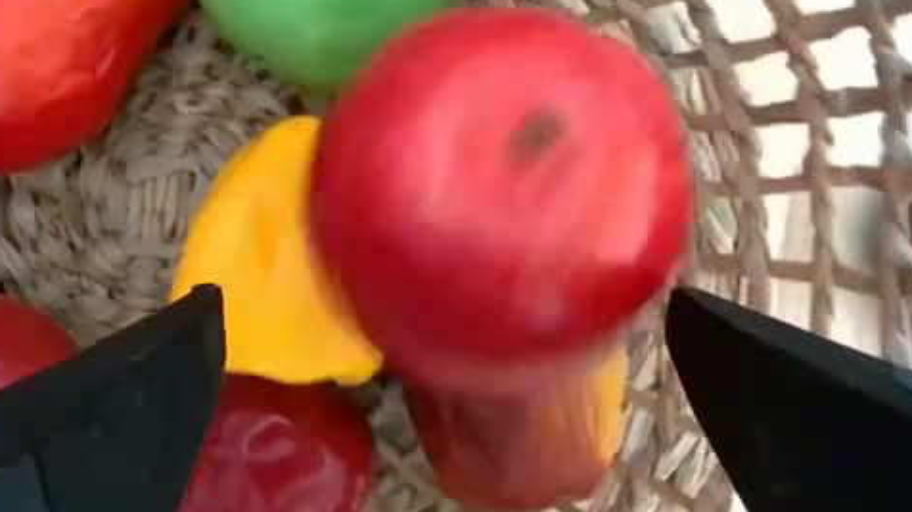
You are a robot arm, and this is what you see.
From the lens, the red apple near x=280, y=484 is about 0.180 meters away.
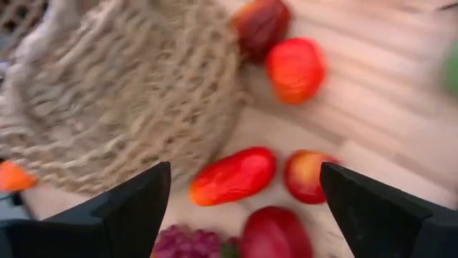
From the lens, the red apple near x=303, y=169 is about 0.234 meters away.
